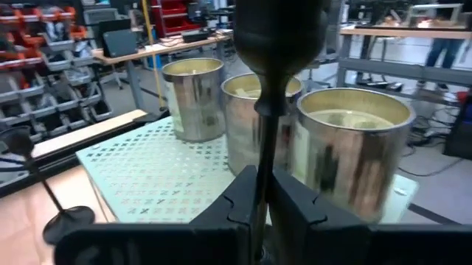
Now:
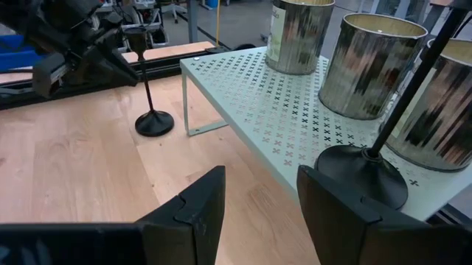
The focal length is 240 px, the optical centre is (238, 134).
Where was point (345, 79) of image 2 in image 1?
[241, 145]
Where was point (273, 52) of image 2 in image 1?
[177, 123]
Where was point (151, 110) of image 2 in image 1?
[60, 210]
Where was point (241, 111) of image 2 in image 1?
[135, 207]
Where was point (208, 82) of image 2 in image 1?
[103, 174]
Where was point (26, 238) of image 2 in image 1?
on the gripper
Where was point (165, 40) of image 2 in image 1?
[108, 110]
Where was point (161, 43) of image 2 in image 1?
[105, 113]
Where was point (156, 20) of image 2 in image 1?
[95, 92]
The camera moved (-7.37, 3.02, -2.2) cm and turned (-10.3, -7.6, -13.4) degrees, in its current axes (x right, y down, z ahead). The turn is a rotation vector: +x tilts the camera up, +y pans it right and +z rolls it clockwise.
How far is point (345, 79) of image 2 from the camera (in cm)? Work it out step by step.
Same point in image 1: (241, 145)
Lens distortion: small
With the camera's turn undone = (241, 145) rotated by (10.3, 7.6, 13.4) degrees = (275, 106)
Shift in x = 275 - 345 = -70 px
Pixels from centre = 275 - 238 = 37 px
Depth = (focal length · move right - pixels from centre · move ahead) / shift = (240 · (-7.37) - 37 · (-2.2)) / (-70) = (-1768.8 - (-81.4)) / (-70) = -1687.4 / (-70) = 24.1 cm
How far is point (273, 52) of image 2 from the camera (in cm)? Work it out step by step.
Same point in image 1: (177, 123)
Lens distortion: small
With the camera's turn undone = (177, 123) rotated by (10.3, 7.6, 13.4) degrees = (218, 70)
Shift in x = 218 - 273 = -55 px
Pixels from centre = 218 - 238 = -20 px
Depth = (focal length · move right - pixels from centre · move ahead) / shift = (240 · (-7.37) - (-20) · (-2.2)) / (-55) = (-1768.8 - 44) / (-55) = -1812.8 / (-55) = 33.0 cm
